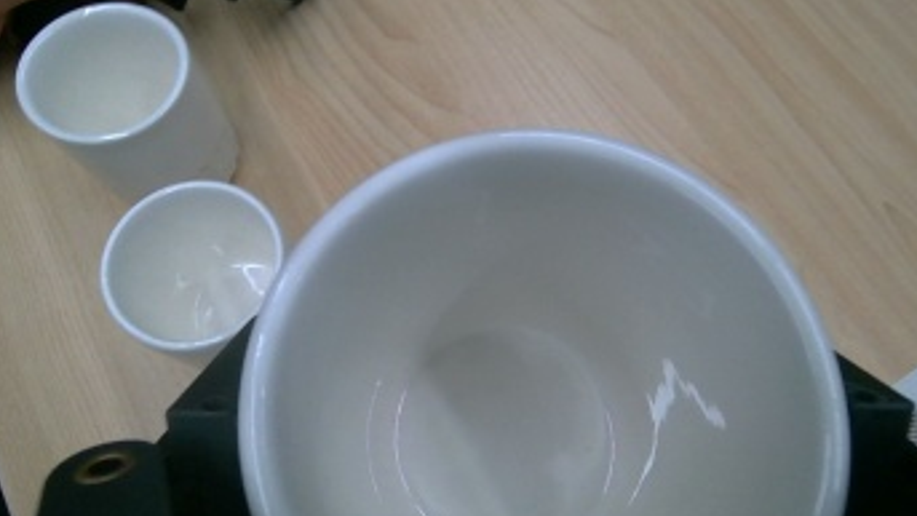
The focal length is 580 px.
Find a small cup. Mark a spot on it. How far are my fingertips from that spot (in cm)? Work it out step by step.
Where the fingertips would meet: pixel (507, 338), depth ≈ 11.2 cm
Small cup: pixel (113, 86), depth ≈ 24.4 cm
Forward = object depth − fingertip depth = 24.4 − 11.2 = 13.2 cm
Right of the fingertips ≈ -15.6 cm
Down from the fingertips ≈ -9.7 cm
Straight-line distance = √(forward² + right² + down²) = √(13.2² + (-15.6)² + (-9.7)²) = 22.6 cm
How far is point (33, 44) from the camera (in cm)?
22.0
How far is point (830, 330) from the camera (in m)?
0.270
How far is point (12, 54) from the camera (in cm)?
29.9
